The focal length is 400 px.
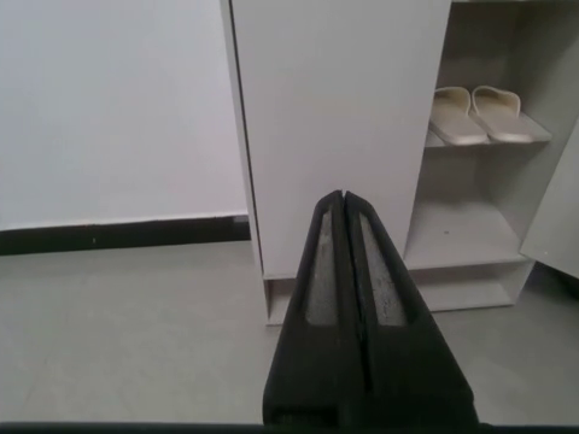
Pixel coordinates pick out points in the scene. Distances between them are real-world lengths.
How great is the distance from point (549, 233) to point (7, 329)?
3.223 ft

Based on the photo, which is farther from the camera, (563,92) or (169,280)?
(169,280)

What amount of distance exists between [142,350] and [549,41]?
0.843 m

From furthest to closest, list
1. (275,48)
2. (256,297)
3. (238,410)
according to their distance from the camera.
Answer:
1. (256,297)
2. (238,410)
3. (275,48)

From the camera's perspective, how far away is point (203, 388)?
2.216 ft

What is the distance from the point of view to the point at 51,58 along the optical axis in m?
0.676

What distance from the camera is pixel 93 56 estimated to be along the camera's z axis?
2.217 ft

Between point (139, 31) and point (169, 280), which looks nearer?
point (139, 31)

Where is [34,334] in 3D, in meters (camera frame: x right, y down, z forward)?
(-0.476, 0.220, 0.765)

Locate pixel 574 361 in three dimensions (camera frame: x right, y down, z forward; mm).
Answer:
(511, 258, 678)

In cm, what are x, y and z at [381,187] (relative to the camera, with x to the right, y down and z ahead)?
(13.0, -4.2, 55.3)

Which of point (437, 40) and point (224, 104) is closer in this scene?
point (437, 40)

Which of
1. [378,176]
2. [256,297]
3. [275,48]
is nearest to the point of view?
[275,48]

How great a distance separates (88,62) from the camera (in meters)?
0.681

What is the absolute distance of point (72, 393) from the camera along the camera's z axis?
0.683 meters

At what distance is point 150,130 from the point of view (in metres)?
0.757

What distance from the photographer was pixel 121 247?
90.3 cm

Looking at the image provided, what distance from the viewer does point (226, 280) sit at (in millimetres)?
830

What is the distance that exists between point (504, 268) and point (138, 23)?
779 millimetres

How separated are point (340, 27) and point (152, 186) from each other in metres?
0.543

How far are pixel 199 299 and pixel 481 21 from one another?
727 millimetres

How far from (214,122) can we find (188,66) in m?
0.106

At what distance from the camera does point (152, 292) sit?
0.818 metres
